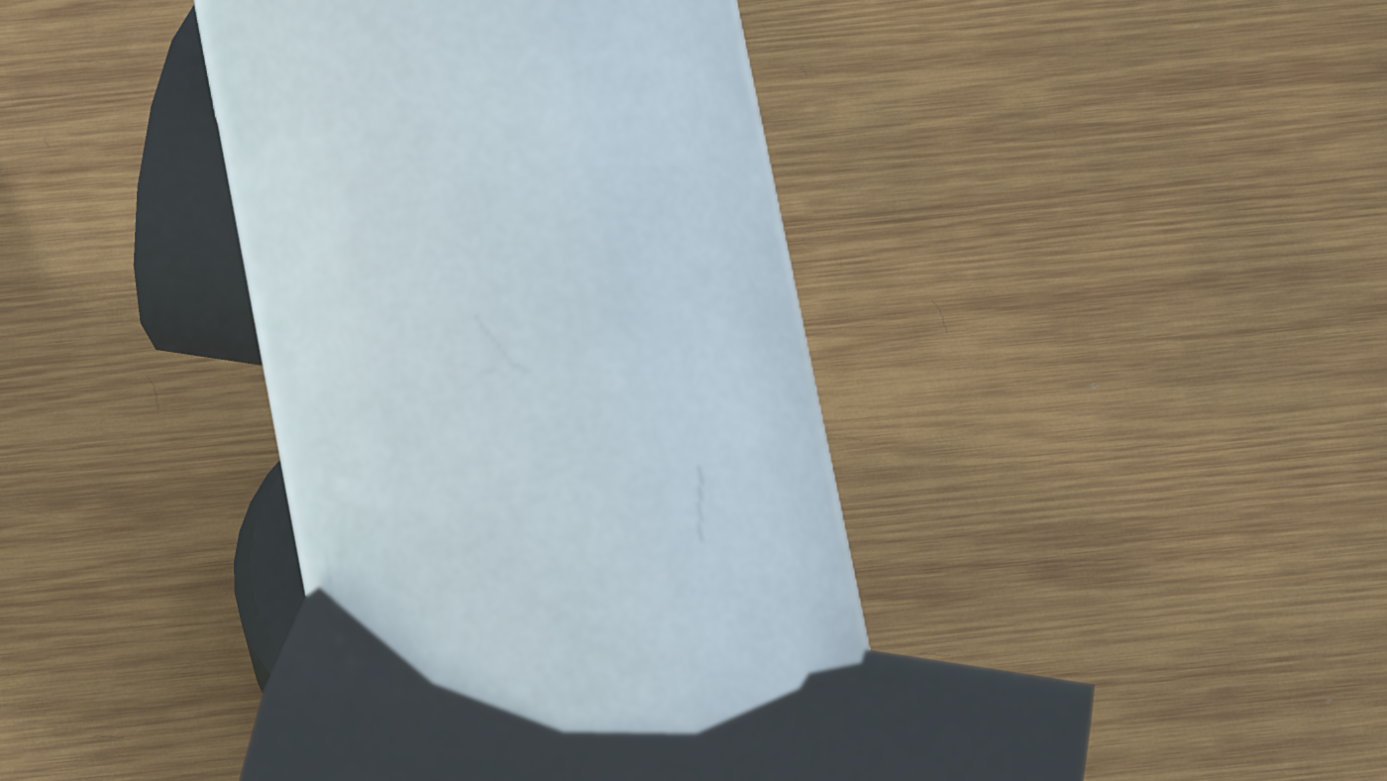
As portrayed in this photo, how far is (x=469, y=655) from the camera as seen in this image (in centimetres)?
35.6

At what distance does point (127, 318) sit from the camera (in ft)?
3.077

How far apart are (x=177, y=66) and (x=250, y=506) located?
170 millimetres

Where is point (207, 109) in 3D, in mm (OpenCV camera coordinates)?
(-86, -50, 721)

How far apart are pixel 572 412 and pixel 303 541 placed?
3.3cm

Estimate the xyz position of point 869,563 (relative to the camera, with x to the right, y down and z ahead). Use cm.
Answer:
(3.9, 3.8, 89.9)

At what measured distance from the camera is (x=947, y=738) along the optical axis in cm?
35.4

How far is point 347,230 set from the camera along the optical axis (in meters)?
0.362

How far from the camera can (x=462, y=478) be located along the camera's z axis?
0.357 meters

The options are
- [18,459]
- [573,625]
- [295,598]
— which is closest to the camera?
[573,625]

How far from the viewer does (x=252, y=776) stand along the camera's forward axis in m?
0.350

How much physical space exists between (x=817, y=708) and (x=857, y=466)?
556 mm

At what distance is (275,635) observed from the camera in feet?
2.805

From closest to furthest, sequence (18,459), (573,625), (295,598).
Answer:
(573,625)
(295,598)
(18,459)

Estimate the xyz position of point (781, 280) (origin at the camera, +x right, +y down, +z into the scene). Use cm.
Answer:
(0.8, -1.0, 37.3)

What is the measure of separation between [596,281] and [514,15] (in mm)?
25

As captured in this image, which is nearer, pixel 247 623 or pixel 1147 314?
pixel 247 623

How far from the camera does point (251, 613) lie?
0.859m

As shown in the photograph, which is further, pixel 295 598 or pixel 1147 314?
pixel 1147 314

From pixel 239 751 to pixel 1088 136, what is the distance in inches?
9.74

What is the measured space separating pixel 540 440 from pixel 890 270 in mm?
587

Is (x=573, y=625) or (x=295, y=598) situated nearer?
(x=573, y=625)

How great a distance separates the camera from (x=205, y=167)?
2.362 feet
